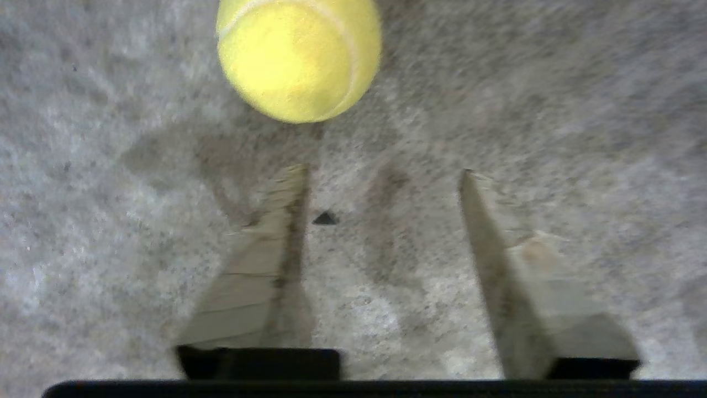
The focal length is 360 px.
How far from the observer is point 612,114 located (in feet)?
0.630

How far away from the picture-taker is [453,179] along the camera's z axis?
21.1 cm

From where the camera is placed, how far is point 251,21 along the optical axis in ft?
0.391

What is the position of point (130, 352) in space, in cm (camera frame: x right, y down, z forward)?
(-18.4, 12.4, 29.0)

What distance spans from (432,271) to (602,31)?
6.49 inches

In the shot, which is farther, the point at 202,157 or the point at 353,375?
the point at 353,375

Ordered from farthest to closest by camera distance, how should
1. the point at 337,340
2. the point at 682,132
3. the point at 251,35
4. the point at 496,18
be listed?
the point at 337,340
the point at 682,132
the point at 496,18
the point at 251,35

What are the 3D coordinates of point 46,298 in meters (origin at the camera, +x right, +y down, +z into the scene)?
(-0.228, 0.071, 0.261)

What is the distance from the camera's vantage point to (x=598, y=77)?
182 millimetres

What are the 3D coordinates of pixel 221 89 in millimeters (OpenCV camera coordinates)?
(-70, -59, 187)

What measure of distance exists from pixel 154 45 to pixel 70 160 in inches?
3.59

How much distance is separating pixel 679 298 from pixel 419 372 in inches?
7.89

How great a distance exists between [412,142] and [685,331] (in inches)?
10.64

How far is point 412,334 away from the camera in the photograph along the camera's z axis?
0.905 ft

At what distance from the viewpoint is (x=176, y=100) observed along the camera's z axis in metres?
0.190

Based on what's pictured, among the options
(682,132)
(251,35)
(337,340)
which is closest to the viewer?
(251,35)

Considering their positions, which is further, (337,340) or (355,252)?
(337,340)

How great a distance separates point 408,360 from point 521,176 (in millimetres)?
176

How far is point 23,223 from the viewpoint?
0.230 metres

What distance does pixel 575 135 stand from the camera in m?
0.198

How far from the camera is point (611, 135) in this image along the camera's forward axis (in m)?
0.197

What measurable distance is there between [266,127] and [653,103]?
0.688 ft
